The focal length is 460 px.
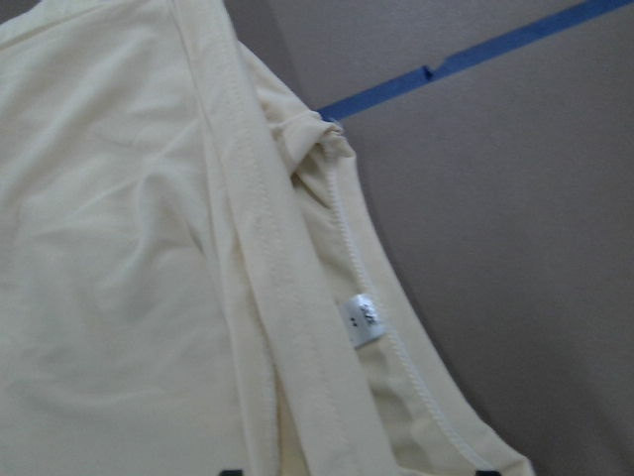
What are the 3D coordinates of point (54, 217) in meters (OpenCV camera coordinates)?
(-0.150, -0.011, 0.260)

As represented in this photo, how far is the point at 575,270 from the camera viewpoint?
20.0cm

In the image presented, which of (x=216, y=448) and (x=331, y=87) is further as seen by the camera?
(x=331, y=87)

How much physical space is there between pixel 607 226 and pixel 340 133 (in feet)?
0.421

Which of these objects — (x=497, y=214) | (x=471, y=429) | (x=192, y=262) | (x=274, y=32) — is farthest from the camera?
(x=274, y=32)

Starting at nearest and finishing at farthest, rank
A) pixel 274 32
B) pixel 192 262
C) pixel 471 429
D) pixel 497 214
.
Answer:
pixel 471 429 → pixel 497 214 → pixel 192 262 → pixel 274 32

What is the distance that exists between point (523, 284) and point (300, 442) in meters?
0.120

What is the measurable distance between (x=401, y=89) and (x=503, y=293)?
112 millimetres

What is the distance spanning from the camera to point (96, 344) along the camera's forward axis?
0.753ft

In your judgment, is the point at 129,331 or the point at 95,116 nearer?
the point at 129,331

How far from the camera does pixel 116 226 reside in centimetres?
25.1

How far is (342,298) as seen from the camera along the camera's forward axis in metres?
0.213

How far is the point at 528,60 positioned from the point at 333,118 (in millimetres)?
100

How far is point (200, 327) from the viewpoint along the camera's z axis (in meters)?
0.218

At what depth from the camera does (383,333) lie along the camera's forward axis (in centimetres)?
20.7

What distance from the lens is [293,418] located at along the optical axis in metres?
0.201

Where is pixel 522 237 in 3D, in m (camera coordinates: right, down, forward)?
(0.092, 0.000, 0.207)

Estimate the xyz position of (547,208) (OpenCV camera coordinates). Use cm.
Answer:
(10.4, -1.3, 20.8)

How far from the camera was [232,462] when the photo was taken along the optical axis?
8.10 inches

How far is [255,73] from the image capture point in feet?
0.828

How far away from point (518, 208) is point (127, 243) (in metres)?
0.200
